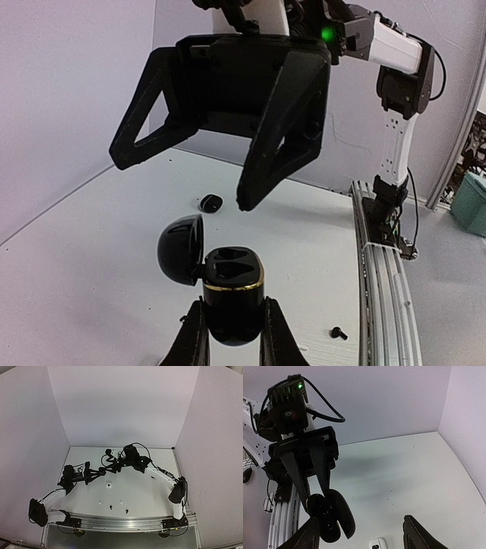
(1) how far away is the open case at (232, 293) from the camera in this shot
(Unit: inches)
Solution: Looks like 3.2 in.
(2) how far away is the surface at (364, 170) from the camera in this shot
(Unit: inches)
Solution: Looks like 30.1 in.
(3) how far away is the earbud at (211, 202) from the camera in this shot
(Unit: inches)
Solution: Looks like 23.8 in.
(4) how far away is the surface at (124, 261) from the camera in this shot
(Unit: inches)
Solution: Looks like 17.1 in.
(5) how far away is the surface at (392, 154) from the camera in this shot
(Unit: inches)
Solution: Looks like 18.9 in.
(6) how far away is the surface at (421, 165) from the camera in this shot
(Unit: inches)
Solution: Looks like 27.5 in.
